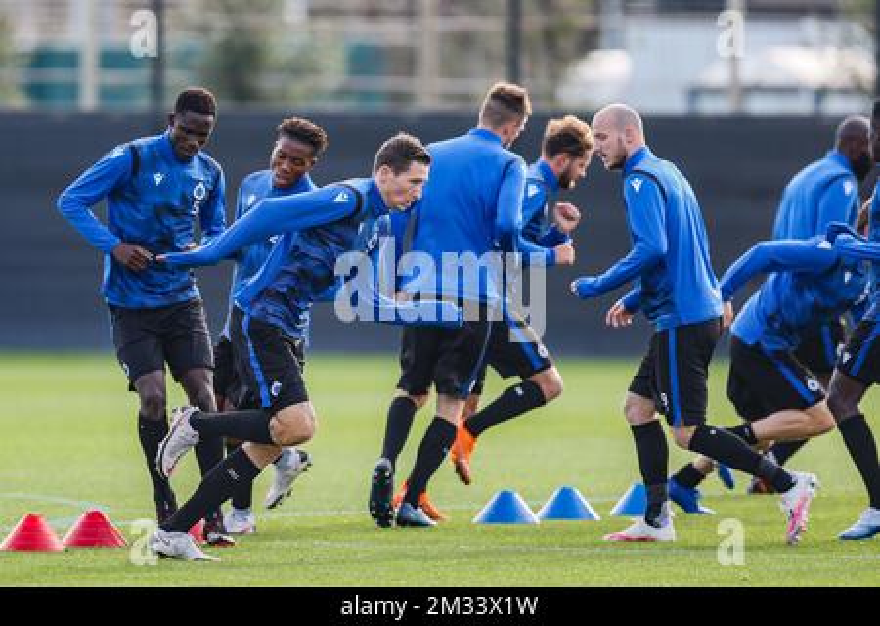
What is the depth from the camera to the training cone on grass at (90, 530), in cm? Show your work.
Edge pixels: (62, 541), (125, 541)
Real size across the line of sight ≈ 29.1 cm
Size in the image = 125 − 62 = 63 px
Focal length ≈ 2130 px
Depth = focal length × real size ÷ size in the image = 2130 × 29.1 ÷ 63 = 983.9 cm
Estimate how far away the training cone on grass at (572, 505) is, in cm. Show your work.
Edge pixels: (537, 515), (599, 516)
Real size across the line of sight ≈ 32.8 cm
Size in the image = √((599 − 537)² + (516 − 515)²) = 62 px
Depth = focal length × real size ÷ size in the image = 2130 × 32.8 ÷ 62 = 1126.8 cm
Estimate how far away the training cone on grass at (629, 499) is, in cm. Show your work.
Edge pixels: (641, 482), (612, 516)
Real size across the line of sight ≈ 24.4 cm
Size in the image = √((641 − 612)² + (516 − 482)²) = 45 px
Depth = focal length × real size ÷ size in the image = 2130 × 24.4 ÷ 45 = 1154.9 cm
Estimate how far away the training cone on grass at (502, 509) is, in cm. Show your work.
Edge pixels: (474, 521), (538, 521)
Real size across the line of sight ≈ 34.0 cm
Size in the image = 538 − 474 = 64 px
Depth = focal length × real size ÷ size in the image = 2130 × 34.0 ÷ 64 = 1131.6 cm
